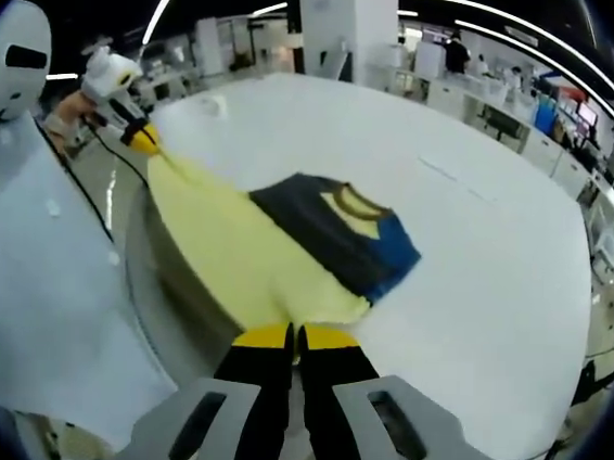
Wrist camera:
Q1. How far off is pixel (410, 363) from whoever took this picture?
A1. About 25.5 centimetres.

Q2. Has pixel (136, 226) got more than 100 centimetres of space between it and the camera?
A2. No.

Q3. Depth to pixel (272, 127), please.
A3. About 76.6 centimetres.

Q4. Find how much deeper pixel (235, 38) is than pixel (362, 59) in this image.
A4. About 160.4 centimetres.

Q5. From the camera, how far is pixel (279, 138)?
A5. About 69.9 centimetres.

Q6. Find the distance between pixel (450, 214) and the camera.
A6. About 44.5 centimetres.

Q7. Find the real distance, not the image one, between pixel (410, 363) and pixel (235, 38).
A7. About 615.6 centimetres.

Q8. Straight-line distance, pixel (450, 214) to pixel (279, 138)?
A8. About 55.0 centimetres.

